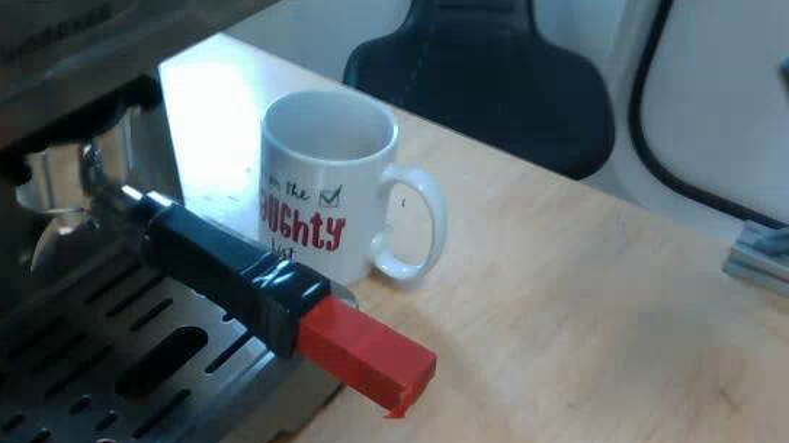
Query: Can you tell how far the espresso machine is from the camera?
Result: About 40.0 cm.
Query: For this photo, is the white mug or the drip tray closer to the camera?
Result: The drip tray is the nearer one.
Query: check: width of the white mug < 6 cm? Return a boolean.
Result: false
